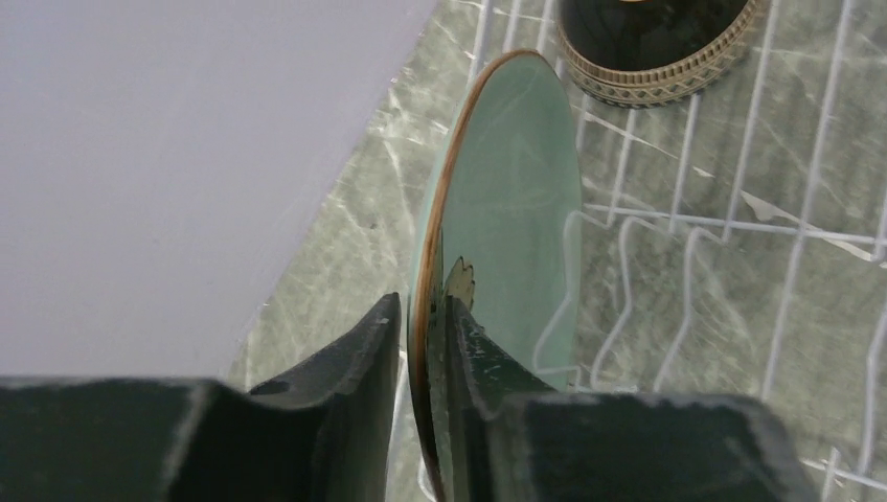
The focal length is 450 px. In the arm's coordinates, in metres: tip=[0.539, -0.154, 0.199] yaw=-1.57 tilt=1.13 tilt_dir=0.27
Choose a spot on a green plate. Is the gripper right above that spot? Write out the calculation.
Green plate: at (491, 256)
Going straight down, the gripper lands at: (564, 320)
Gap right in the image ≈ 0.012 m (as if seen from straight overhead; perspective puts the point's pixel left of the landing spot)
Gap up in the image ≈ 0.020 m
Image right, in the arm's axes = (cos(yaw), sin(yaw)) = (cos(-1.57), sin(-1.57)) = (0.001, -1.000)
Image up, in the arm's axes = (-sin(yaw), cos(yaw)) = (1.000, 0.001)
Move = gap right × image right + gap up × image up = 0.012 × (0.001, -1.000) + 0.020 × (1.000, 0.001) = (0.020, -0.012) m
Goal = tip + move = (0.539, -0.154) + (0.020, -0.012) = (0.559, -0.166) m
Distance to move = √(0.020² + (-0.012)²) = 0.023 m
Lined up (within 0.02 m)? 0.023 ≥ 0.02, so no
